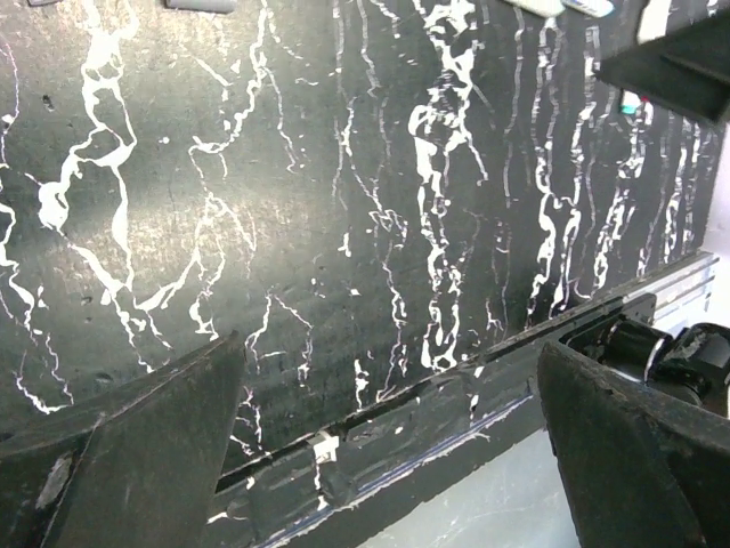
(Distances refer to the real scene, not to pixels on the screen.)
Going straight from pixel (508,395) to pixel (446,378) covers 0.102 meters.
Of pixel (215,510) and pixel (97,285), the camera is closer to pixel (97,285).
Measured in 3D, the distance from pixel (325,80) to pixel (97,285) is 0.163 meters.
